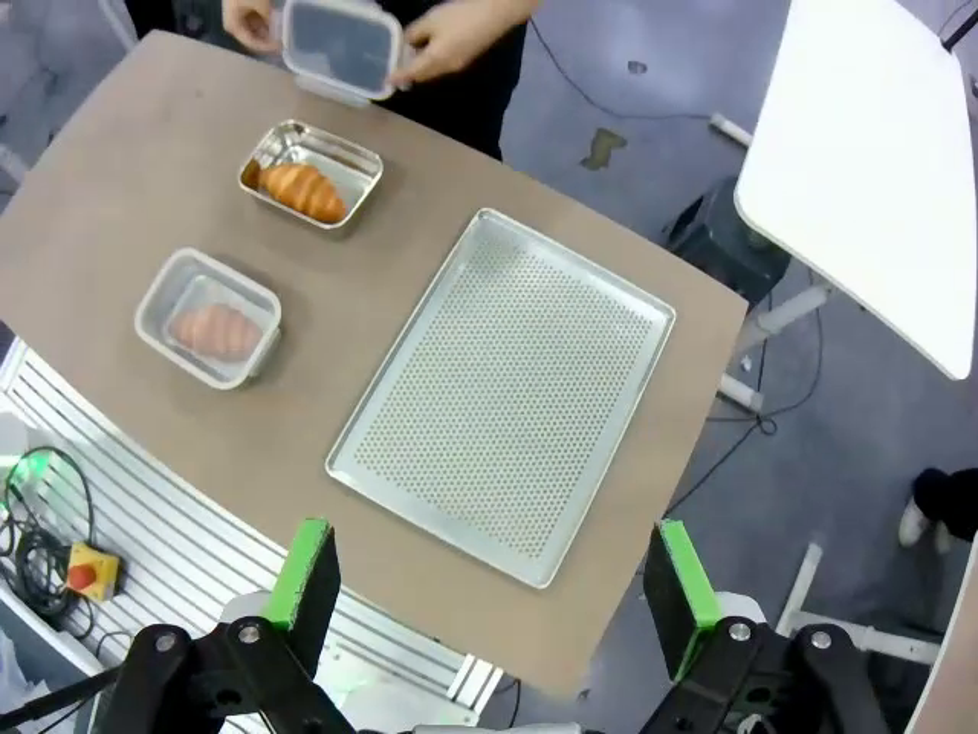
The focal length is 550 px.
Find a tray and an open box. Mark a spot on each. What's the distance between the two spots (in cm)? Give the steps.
Tray: pixel (505, 390), depth: about 68.8 cm
Open box: pixel (309, 172), depth: about 68.6 cm
Gap in the image plane: about 39.5 cm
Depth gap = 68.8 - 68.6 = 0.2 cm
Total distance = sqrt(gap in the image plane^2 + depth gap^2) = sqrt(39.5^2 + 0.2^2) = 39.5 cm
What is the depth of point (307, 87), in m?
0.747
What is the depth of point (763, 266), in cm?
129.0
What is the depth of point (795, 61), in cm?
88.9
